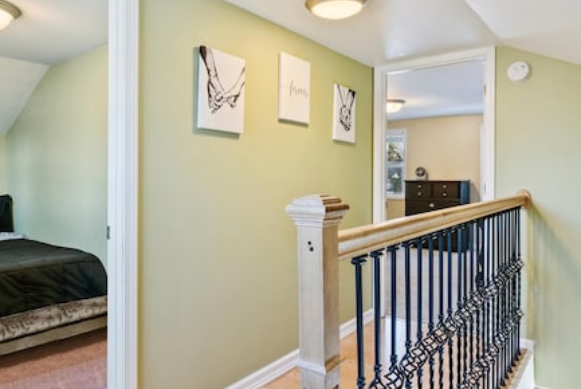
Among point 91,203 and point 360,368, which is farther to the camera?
point 91,203

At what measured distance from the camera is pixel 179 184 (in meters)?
1.95

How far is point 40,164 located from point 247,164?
2568 mm

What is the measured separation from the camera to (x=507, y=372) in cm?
246

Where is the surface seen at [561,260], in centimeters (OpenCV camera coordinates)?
(169, 41, 268)

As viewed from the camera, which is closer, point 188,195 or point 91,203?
point 188,195

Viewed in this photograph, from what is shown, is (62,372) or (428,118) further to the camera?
(428,118)

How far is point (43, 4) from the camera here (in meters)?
2.37

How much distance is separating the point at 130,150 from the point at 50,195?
2.51m

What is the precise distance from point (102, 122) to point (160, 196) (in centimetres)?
164

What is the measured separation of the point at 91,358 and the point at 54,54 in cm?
238

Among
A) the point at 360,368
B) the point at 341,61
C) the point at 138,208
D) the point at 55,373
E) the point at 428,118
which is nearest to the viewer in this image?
the point at 360,368

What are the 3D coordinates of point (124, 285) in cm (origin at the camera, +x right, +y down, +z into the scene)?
(-67, 36, 173)

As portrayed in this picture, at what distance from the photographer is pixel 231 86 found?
214 cm

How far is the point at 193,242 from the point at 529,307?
7.25 feet

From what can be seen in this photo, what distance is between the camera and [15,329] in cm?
271

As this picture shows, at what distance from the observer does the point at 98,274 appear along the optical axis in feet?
10.1

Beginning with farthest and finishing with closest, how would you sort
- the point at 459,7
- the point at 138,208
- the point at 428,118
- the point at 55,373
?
the point at 428,118 > the point at 55,373 > the point at 459,7 > the point at 138,208

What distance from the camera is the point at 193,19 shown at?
196 centimetres

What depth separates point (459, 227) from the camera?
1741 mm

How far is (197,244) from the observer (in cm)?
205

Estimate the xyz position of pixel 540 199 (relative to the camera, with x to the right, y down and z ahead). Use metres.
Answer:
(1.59, 0.03, 2.72)

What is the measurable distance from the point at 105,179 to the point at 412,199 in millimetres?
5217
